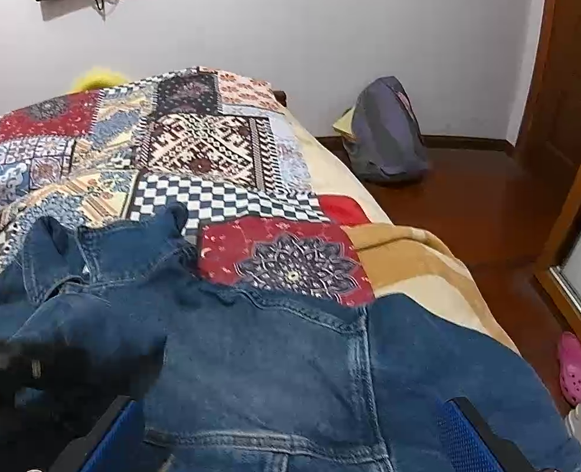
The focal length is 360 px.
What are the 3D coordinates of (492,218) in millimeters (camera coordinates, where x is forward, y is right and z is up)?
(1312, 811, 101)

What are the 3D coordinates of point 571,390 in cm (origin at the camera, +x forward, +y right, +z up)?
(66.9, 73.3, -35.4)

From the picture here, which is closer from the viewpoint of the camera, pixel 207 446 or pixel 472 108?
pixel 207 446

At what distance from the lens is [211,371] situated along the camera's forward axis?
24.3 centimetres

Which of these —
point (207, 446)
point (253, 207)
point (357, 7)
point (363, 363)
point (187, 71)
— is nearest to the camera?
point (207, 446)

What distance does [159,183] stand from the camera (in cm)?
45.8

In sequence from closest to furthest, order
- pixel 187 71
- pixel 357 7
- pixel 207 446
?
pixel 207 446 → pixel 187 71 → pixel 357 7

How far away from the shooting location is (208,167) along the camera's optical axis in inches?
22.18

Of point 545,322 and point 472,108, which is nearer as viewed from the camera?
point 545,322

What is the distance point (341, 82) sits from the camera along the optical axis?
1.527 metres

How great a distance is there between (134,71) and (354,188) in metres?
1.216

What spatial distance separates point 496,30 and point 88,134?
1.821 metres

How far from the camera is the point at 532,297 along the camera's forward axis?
97.1 centimetres

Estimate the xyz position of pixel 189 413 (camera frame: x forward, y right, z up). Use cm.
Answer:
(20.7, -6.6, -11.2)

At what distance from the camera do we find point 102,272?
1.022 feet

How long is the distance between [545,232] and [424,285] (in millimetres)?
1341

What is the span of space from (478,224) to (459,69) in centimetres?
84.3

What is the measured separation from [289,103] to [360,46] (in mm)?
412

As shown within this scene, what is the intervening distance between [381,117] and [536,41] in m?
1.063

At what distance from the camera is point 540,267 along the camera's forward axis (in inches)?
37.88

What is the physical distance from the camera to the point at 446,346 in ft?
0.790

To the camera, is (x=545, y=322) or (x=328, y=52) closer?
(x=545, y=322)

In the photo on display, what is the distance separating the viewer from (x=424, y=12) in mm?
1345
